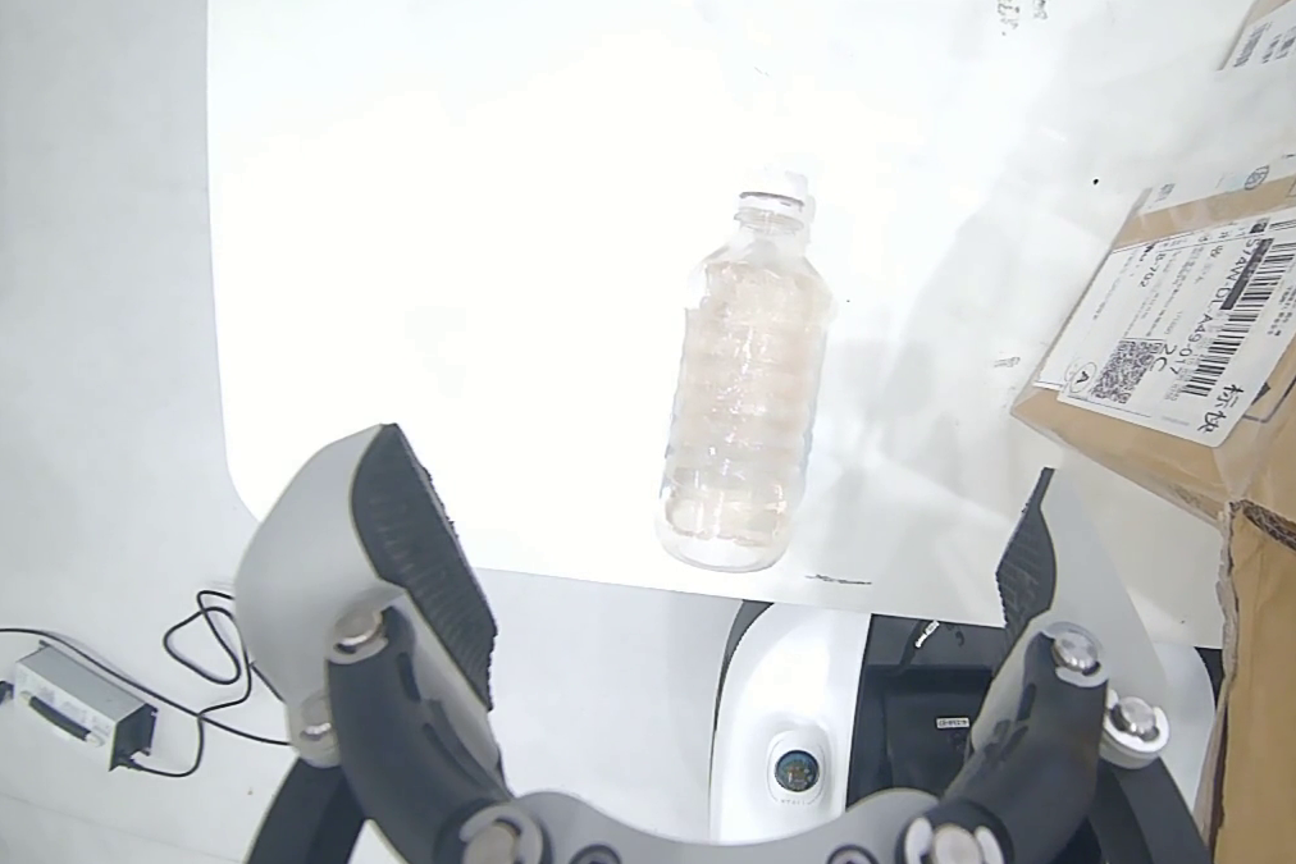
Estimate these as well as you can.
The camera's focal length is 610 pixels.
Input: left or right: which way does the bottle near (761, 310) go to reach the small power adapter near (90, 708)?
Output: left
Input: For the small power adapter near (90, 708) to reach the bottle near (761, 310), which depth direction relative to the camera is needed: farther or closer?
Output: closer
Input: Which direction on screen, down or up, brings the bottle near (761, 310) to the small power adapter near (90, 708)?
Output: down
Input: Is the 20 cm finger gap wide enough to fit the bottle near (761, 310)? (Y/N)
Output: Y
